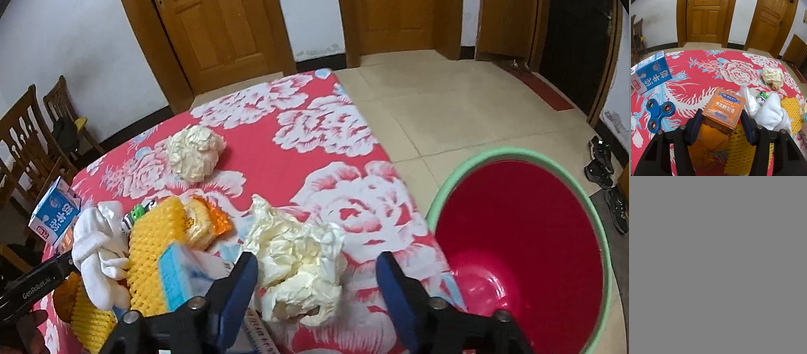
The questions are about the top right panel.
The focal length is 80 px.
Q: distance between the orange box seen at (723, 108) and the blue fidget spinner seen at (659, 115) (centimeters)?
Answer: I'd say 11.6 cm.
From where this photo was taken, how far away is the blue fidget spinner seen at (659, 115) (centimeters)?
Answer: It's 11.2 cm away.
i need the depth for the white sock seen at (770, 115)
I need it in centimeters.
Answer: Depth: 8.1 cm.
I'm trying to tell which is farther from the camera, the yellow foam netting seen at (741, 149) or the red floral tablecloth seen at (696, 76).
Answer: The red floral tablecloth is further away.
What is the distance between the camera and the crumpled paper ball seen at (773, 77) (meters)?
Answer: Close to 0.179 m.
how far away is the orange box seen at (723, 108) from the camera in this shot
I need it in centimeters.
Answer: About 10.2 cm.
